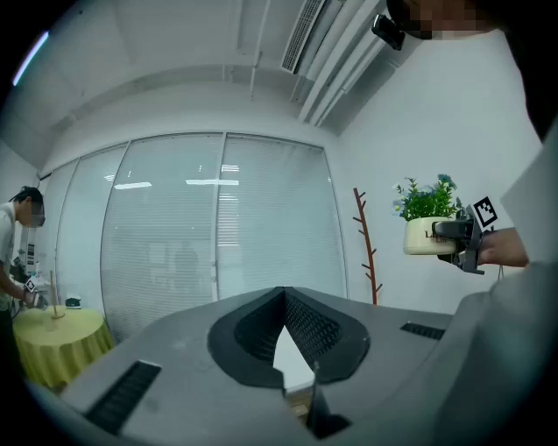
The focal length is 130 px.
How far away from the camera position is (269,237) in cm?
95.4

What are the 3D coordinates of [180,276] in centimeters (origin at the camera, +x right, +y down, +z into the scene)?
(-66.1, 35.8, 72.8)

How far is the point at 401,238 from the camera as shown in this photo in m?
0.764

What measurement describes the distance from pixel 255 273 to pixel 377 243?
1.023 metres

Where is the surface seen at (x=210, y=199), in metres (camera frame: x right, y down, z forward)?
(-0.492, -0.171, 0.884)

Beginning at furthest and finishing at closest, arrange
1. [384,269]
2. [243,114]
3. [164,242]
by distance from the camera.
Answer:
[243,114] > [384,269] > [164,242]

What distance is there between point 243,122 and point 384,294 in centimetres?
202.3

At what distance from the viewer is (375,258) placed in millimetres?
977

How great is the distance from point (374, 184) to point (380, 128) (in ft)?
1.707

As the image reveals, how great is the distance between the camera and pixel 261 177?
1029mm

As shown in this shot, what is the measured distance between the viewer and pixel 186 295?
714 millimetres

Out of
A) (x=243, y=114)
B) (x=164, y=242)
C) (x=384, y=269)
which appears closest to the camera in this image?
(x=164, y=242)

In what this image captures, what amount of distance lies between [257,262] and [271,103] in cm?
174.4

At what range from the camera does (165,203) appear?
0.778 metres

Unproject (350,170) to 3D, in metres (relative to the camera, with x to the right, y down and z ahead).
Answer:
(0.759, -0.556, 1.242)

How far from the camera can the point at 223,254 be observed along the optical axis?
2.772 ft

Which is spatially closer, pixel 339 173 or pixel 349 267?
pixel 349 267

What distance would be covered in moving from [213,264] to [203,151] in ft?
2.945

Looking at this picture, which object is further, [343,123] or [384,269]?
[343,123]

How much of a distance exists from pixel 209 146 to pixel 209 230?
0.709 meters

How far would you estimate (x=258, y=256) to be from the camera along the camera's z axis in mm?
907

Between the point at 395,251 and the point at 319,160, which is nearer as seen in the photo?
the point at 395,251

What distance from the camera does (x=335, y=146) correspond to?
52.83 inches
